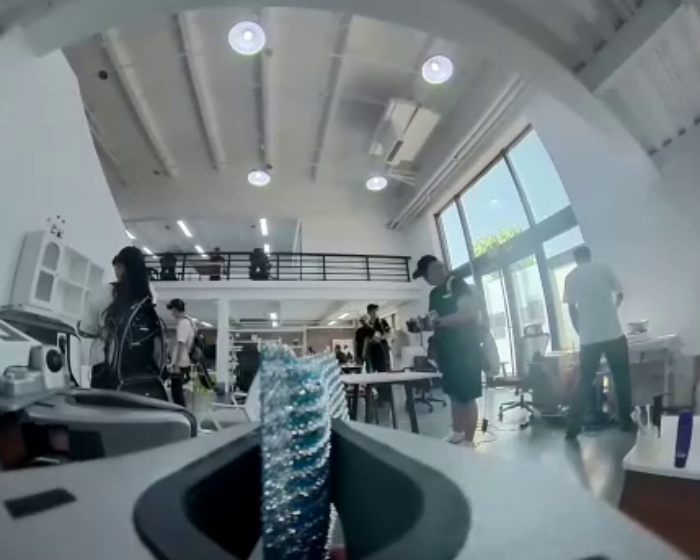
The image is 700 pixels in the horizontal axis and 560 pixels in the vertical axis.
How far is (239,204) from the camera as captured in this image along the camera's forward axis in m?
5.57

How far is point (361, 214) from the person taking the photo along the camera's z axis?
271.42 inches

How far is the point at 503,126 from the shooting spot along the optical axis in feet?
12.64

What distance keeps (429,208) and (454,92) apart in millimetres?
2917

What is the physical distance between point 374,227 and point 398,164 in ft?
6.16

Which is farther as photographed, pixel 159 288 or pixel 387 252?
pixel 387 252

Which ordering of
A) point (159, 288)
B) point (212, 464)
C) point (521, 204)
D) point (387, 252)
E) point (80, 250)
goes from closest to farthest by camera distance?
1. point (212, 464)
2. point (80, 250)
3. point (521, 204)
4. point (159, 288)
5. point (387, 252)

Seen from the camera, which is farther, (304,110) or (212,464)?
(304,110)

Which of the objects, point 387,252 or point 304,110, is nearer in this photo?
point 304,110

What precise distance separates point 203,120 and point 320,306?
5092 mm

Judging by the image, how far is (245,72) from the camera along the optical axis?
3.62 m

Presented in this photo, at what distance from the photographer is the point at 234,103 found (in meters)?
4.17

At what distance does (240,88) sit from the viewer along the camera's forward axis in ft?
12.82

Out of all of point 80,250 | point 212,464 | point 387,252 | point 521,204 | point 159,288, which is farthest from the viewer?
point 387,252

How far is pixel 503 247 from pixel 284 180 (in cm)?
527.0

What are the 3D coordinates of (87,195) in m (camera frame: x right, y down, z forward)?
(-2.958, -1.070, 1.777)

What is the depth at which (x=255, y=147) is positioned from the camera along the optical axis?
17.390 ft

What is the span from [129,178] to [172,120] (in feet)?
6.87

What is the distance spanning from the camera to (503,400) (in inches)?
138.88

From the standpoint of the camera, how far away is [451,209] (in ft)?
19.70

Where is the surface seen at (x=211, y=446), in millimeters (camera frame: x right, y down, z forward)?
(-43, 54, 60)

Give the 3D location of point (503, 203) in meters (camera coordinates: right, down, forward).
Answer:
(3.067, -1.522, 4.525)

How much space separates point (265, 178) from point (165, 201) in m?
2.63
